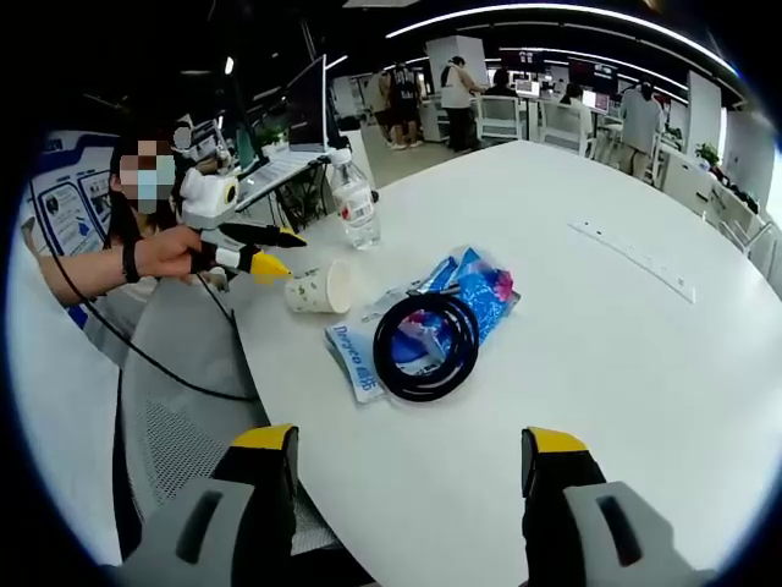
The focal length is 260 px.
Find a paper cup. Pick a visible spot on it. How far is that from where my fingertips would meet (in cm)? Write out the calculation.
Where the fingertips would meet: at (424, 412), depth ≈ 12.8 cm
Paper cup: at (321, 290), depth ≈ 31.0 cm
Ahead = object depth - fingertip depth = 31.0 - 12.8 = 18.2 cm
Right of the fingertips ≈ -11.2 cm
Down from the fingertips ≈ -7.7 cm
Straight-line distance = √(ahead² + right² + down²) = √(18.2² + (-11.2)² + (-7.7)²) = 22.7 cm
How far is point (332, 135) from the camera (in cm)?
56.8
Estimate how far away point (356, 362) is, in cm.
27.2
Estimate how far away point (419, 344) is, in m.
0.28
